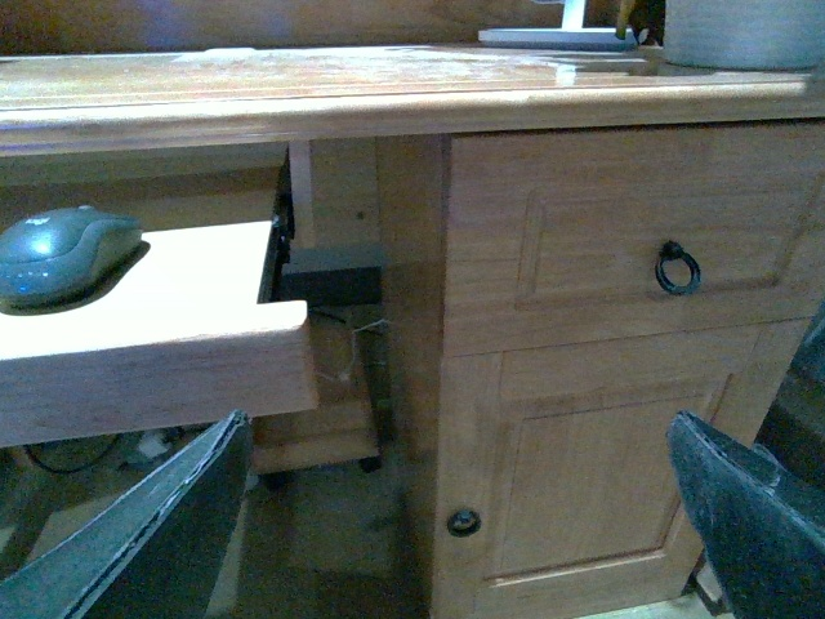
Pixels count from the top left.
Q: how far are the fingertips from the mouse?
approx. 25.2 centimeters
